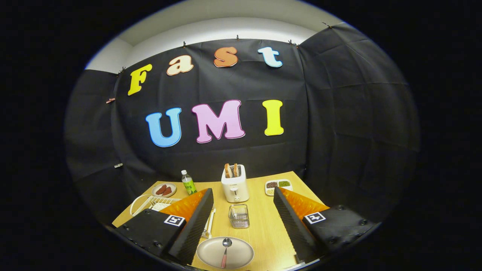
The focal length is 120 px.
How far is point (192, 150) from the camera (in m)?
0.836
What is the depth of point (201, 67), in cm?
73.5
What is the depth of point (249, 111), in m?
0.851
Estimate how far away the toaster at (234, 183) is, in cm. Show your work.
Physical size: about 11.2 cm
Edges: (222, 186), (246, 182)
Apparent size = sqrt((246 - 222)^2 + (186 - 182)^2) = 24 px
Depth = focal length * physical size / apparent size = 120 * 11.2 / 24 = 56.0 cm
